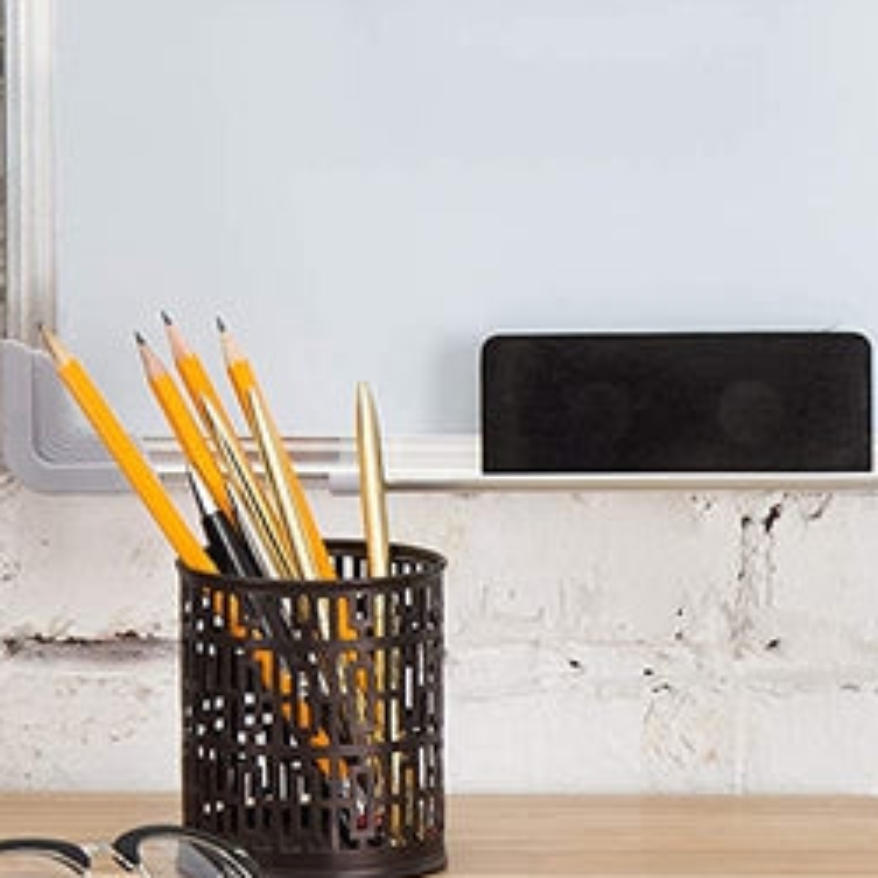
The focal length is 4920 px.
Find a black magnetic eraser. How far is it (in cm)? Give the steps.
Location: (676, 404)
Endpoints: (480, 404), (869, 400)
Size in pixels = sqrt((869 - 480)**2 + (404 - 400)**2) = 389 px
Actual size ~ 12.2 cm
Depth = focal length * actual size / size in pixels = 4920 * 12.2 / 389 = 154.3 cm
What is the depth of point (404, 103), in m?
1.558
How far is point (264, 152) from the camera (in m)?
1.558
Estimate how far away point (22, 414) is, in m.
1.562
